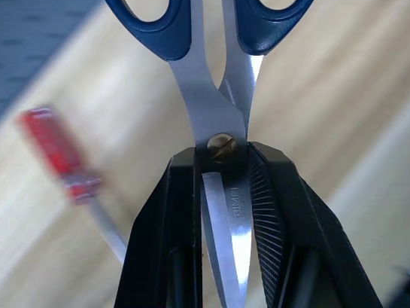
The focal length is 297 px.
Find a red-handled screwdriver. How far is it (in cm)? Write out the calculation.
Position in the image: (57, 154)
Edges: (67, 191), (94, 172)
Span in the image = √((94 − 67)² + (191 − 172)²) = 33 px
Real span ≈ 2.5 cm
Depth = focal length × real span / span in the image = 297 × 2.5 / 33 = 22.5 cm
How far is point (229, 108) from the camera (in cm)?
9.4
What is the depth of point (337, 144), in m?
0.18
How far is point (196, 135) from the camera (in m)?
0.10
